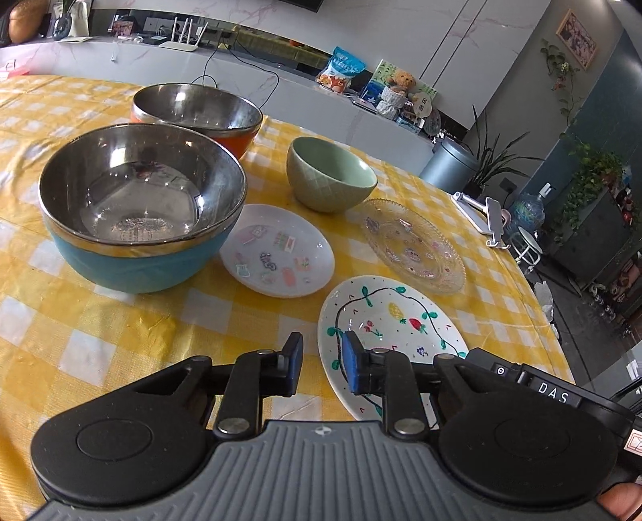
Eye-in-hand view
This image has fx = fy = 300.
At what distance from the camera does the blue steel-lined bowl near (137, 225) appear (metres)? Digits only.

0.144

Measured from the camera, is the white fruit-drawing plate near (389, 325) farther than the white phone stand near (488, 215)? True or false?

false

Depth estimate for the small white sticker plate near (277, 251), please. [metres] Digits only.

0.228

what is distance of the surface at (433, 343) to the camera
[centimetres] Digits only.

22.6

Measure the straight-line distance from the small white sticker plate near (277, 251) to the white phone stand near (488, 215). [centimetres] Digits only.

40.3

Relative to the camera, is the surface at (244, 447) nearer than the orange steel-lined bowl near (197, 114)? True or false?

true

